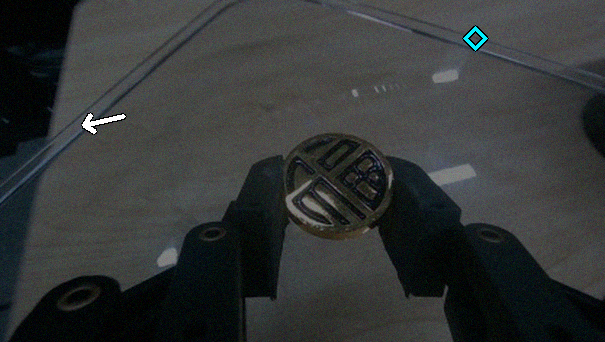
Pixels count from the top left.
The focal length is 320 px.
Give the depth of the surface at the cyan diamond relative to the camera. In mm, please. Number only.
242
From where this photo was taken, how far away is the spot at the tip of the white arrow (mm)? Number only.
212
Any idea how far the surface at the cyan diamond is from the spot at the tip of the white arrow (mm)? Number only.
291
